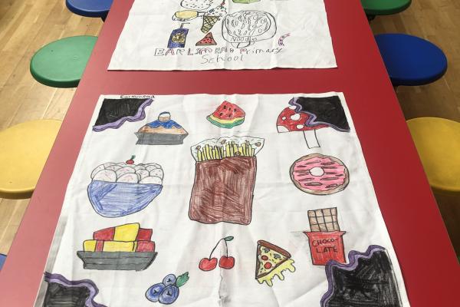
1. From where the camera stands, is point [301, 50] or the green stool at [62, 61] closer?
point [301, 50]
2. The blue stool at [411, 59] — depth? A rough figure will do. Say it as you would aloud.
two hundred fifty-six centimetres
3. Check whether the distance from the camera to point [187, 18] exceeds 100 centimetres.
yep
